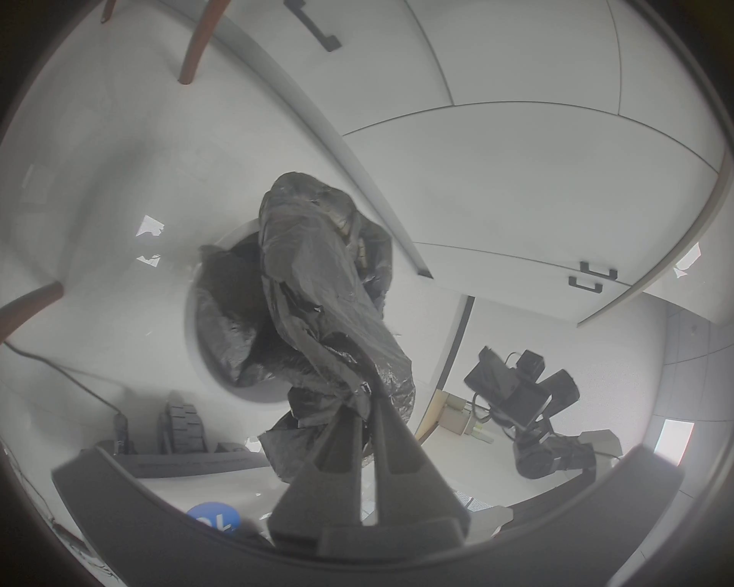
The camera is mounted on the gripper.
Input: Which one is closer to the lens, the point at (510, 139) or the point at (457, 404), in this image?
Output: point at (510, 139)
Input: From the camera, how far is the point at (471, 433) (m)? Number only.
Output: 3.141
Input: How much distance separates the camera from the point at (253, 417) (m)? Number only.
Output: 0.421
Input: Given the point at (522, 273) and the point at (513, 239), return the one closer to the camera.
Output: point at (513, 239)
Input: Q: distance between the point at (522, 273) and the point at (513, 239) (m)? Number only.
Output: 0.168
